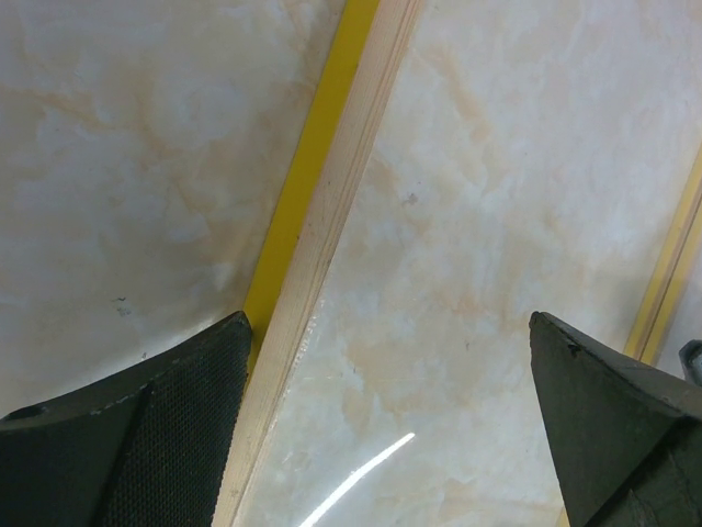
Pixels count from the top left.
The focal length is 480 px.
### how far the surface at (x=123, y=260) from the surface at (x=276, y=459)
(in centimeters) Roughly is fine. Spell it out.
ten centimetres

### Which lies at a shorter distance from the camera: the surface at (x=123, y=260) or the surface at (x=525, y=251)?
the surface at (x=123, y=260)

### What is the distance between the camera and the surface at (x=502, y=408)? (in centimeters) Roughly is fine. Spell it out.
twenty-seven centimetres

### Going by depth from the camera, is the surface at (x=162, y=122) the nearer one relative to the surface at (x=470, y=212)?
yes

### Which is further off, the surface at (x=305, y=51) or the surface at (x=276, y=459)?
the surface at (x=276, y=459)

